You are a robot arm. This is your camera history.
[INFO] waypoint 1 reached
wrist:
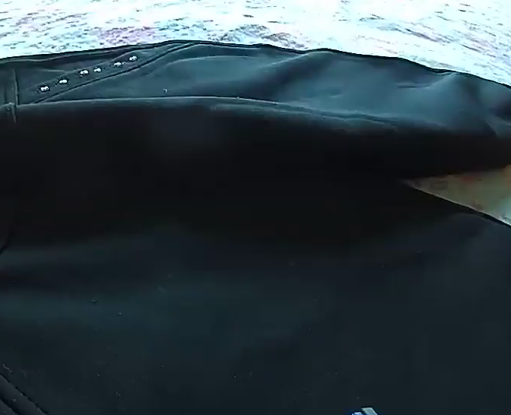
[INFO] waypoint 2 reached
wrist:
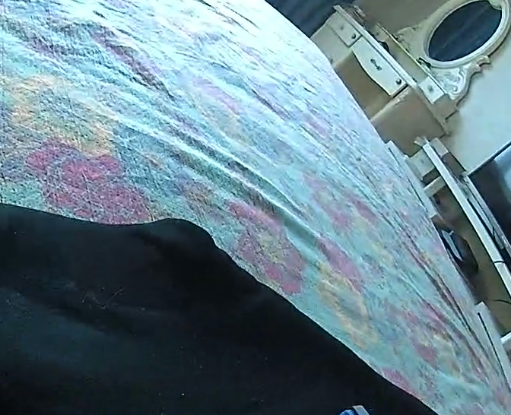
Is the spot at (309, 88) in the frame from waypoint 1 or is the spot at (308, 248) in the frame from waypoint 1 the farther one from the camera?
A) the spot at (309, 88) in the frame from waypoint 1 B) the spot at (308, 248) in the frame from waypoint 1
A)
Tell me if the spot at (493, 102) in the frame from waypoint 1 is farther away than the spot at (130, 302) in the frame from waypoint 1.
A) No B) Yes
B)
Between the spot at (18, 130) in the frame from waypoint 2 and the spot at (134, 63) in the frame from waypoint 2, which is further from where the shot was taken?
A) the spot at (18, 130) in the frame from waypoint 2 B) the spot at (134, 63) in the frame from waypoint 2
B)
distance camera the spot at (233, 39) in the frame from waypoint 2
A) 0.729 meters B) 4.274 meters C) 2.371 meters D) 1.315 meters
A)
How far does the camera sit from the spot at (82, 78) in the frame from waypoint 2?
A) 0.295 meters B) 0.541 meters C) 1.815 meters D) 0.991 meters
A)
